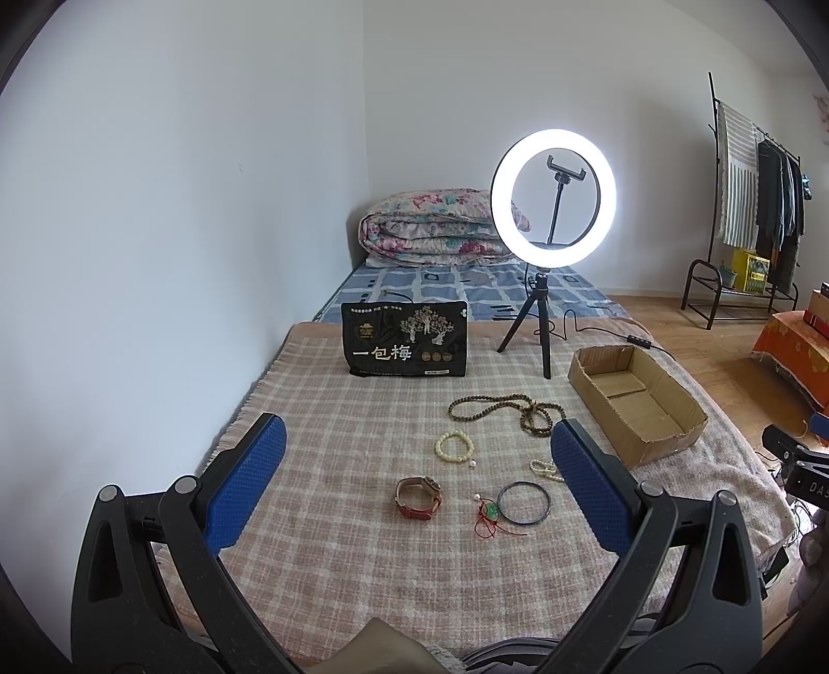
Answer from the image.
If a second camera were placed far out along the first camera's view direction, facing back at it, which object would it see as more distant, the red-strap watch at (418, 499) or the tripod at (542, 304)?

the red-strap watch

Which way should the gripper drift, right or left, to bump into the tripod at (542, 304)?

right

